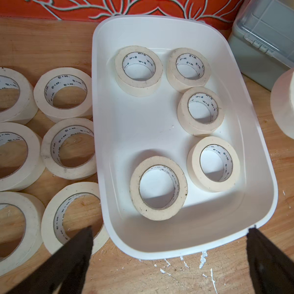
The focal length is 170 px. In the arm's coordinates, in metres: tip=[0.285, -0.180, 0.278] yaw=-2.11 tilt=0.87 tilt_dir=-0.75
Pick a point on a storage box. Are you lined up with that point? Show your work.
Storage box: pixel (146, 127)
Spot straight below the gripper: (138, 218)
Error right in the picture: about 0.008 m
Error up in the picture: about 0.188 m
Picture right, in the arm's axes = (cos(yaw), sin(yaw)) = (cos(-2.11), sin(-2.11)) = (-0.513, -0.858)
Picture up, in the arm's axes = (-sin(yaw), cos(yaw)) = (0.858, -0.513)
Move = error right * picture right + error up * picture up = 0.008 * (-0.513, -0.858) + 0.188 * (0.858, -0.513) = (0.157, -0.103) m
New position = tip + move = (0.285, -0.180) + (0.157, -0.103) = (0.442, -0.283) m
Distance to move = sqrt(0.157^2 + (-0.103)^2) = 0.188 m
Lined up (within 0.02 m)? 0.188 >= 0.02, so no
